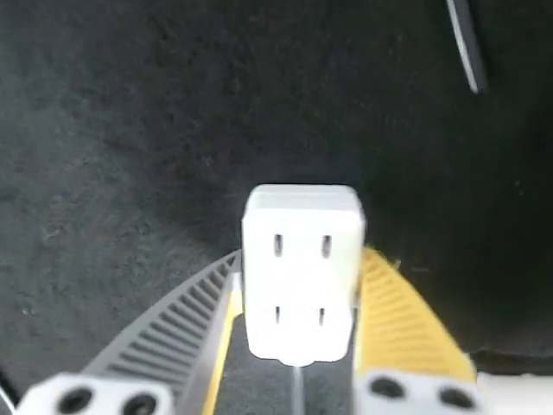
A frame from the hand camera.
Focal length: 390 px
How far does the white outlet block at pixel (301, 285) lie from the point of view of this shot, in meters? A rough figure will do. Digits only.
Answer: 0.11
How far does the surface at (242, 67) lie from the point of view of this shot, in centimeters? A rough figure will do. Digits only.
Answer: 10
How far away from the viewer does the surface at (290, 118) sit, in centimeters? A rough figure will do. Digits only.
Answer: 11
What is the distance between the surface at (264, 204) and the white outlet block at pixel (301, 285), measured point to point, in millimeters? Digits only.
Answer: 25
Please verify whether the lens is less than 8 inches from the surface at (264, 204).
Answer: Yes
